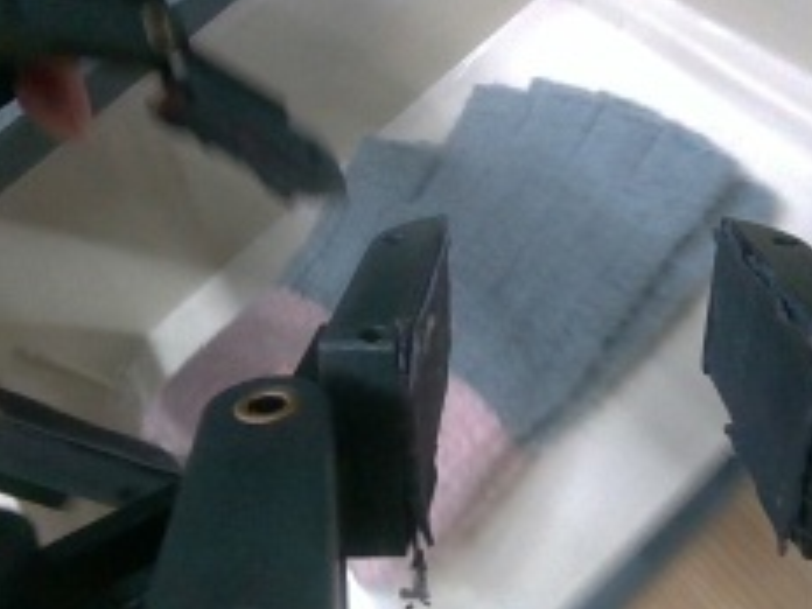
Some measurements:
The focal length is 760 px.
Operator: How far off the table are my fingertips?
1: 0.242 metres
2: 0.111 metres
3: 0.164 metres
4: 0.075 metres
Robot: 2
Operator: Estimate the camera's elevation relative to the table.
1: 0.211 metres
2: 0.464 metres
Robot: 1
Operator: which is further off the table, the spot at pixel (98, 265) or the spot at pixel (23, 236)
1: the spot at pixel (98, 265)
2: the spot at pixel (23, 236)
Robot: 2
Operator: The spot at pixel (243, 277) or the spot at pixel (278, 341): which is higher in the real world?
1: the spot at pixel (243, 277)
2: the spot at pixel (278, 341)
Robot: 2
